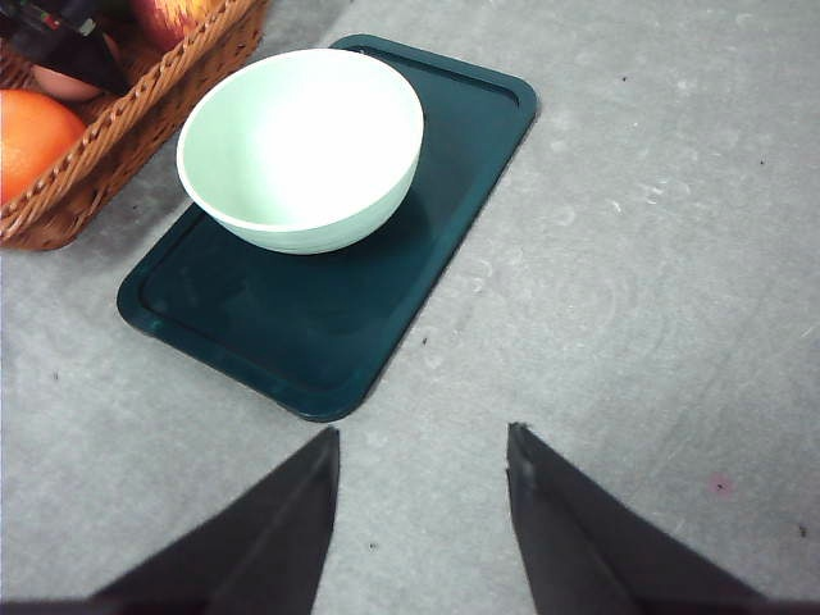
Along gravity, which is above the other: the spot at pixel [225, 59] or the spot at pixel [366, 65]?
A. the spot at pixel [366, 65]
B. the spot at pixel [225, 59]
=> A
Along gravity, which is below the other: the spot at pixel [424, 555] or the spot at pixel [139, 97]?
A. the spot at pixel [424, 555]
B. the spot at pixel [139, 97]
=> A
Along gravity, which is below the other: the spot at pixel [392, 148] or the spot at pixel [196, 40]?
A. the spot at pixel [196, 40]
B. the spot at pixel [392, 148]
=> B
